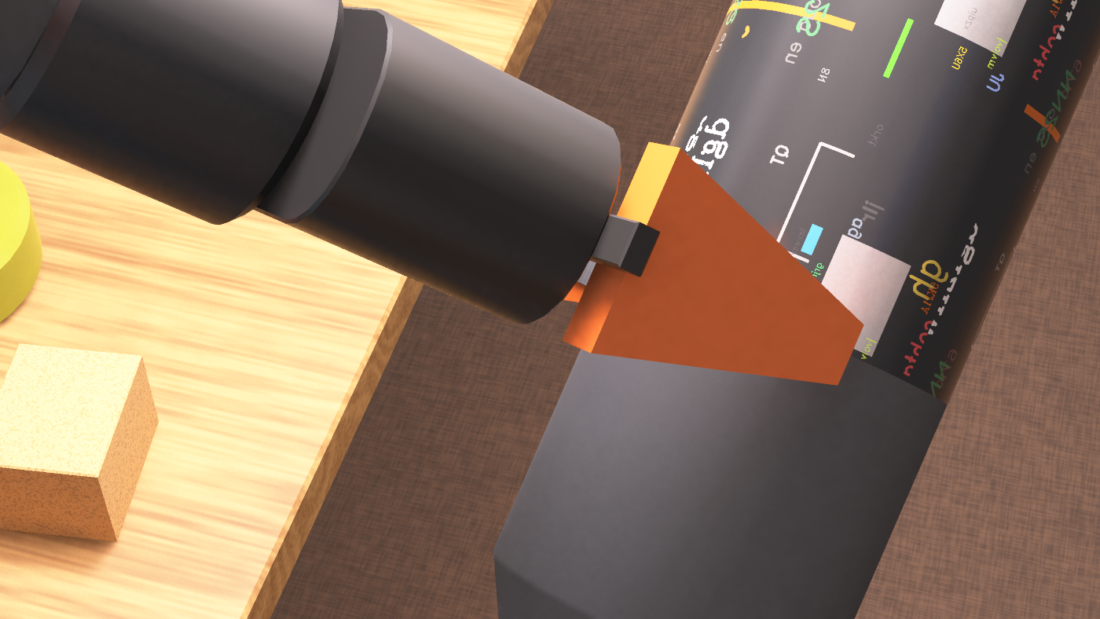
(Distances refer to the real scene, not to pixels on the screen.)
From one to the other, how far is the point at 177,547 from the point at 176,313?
0.420 feet

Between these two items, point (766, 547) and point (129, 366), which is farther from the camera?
point (129, 366)

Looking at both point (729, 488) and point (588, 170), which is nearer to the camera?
point (588, 170)

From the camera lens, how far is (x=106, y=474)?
2.416 ft

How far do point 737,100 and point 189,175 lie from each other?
13.4 cm

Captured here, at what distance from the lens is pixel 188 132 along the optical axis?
0.370m

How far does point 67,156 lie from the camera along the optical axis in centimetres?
37.9

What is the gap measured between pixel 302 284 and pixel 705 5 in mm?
1456

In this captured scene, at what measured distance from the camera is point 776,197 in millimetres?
427

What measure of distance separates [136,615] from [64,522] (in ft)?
0.166

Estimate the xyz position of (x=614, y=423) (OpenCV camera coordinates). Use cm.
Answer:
(1.5, 2.6, 43.5)

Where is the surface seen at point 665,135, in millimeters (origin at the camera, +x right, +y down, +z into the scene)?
(129, -193, 2084)

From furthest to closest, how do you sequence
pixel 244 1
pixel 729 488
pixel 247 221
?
pixel 247 221, pixel 729 488, pixel 244 1

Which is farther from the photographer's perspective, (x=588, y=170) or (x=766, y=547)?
(x=766, y=547)

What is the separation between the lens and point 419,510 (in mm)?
1742

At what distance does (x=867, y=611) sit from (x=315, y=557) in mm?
499

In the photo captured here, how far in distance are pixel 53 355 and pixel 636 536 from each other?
0.409 metres

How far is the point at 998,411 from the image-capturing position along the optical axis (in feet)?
5.969

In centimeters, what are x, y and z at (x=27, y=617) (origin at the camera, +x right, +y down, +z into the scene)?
(-20.5, 12.1, 73.5)

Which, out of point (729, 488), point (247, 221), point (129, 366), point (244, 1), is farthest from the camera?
point (247, 221)

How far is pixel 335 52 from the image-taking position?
0.381 metres

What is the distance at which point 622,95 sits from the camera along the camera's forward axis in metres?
2.129

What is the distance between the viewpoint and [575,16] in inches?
87.49
